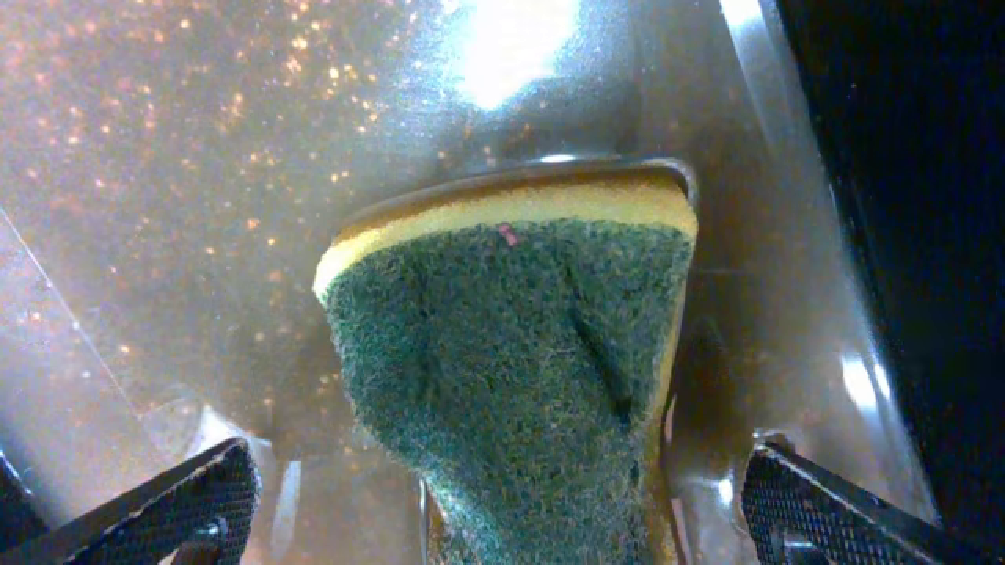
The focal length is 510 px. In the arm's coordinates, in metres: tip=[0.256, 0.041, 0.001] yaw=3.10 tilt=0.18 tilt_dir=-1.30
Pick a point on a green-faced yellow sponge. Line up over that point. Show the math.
Green-faced yellow sponge: pixel (503, 361)
Going straight down, the gripper lands at: (496, 467)
Error right in the image: about 0.002 m
Error up in the image: about 0.028 m
Image right, in the arm's axes = (cos(yaw), sin(yaw)) = (cos(3.10), sin(3.10)) = (-0.999, 0.042)
Image up, in the arm's axes = (-sin(yaw), cos(yaw)) = (-0.042, -0.999)
Move = error right * image right + error up * image up = 0.002 * (-0.999, 0.042) + 0.028 * (-0.042, -0.999) = (-0.003, -0.028) m
New position = tip + move = (0.256, 0.041) + (-0.003, -0.028) = (0.253, 0.013) m
Distance to move = sqrt((-0.003)^2 + (-0.028)^2) = 0.028 m
Lined up before the move (within 0.02 m)? 0.028 >= 0.02, so no
